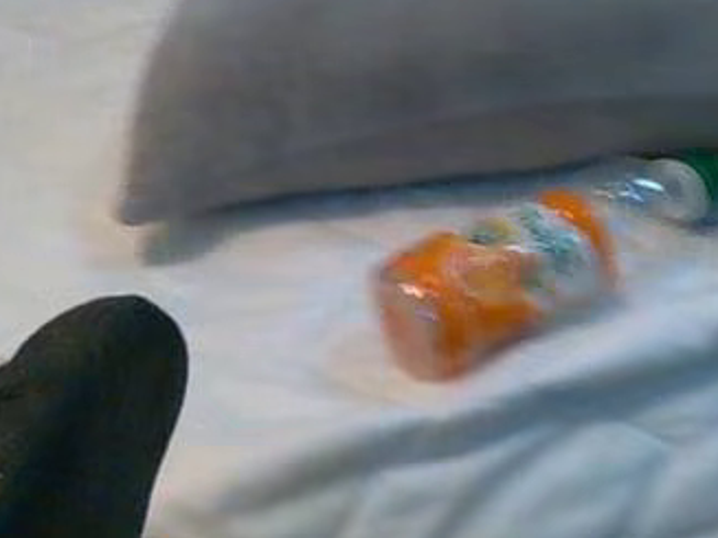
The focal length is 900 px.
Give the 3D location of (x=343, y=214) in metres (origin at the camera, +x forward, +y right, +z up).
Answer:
(0.489, -0.008, 0.029)

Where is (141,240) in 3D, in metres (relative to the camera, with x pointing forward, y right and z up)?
(0.508, -0.122, 0.016)

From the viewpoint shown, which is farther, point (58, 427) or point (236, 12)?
point (236, 12)

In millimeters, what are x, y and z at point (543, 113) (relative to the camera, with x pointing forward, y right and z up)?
(425, 88, 74)

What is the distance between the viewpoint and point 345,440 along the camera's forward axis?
0.36 metres

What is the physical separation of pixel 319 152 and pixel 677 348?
0.20 metres

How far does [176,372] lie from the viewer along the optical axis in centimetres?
10.1

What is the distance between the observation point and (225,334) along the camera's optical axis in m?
0.43

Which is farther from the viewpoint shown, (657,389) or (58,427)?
(657,389)

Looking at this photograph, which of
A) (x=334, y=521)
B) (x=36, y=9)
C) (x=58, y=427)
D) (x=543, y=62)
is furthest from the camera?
(x=36, y=9)

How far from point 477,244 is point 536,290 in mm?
31

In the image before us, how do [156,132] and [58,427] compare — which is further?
[156,132]

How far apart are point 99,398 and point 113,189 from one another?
1.667 ft

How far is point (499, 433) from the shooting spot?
36.3 centimetres

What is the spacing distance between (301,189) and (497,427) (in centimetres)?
18.2

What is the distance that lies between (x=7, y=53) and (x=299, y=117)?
488 millimetres

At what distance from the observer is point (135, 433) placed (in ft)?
0.28

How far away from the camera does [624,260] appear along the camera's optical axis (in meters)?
0.42

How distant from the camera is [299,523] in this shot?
0.35 meters

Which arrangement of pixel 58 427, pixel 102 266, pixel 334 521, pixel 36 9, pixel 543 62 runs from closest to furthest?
pixel 58 427 → pixel 334 521 → pixel 543 62 → pixel 102 266 → pixel 36 9

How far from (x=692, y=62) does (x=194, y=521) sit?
0.29 m

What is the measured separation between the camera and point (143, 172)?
470mm

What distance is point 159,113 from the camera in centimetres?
46.4
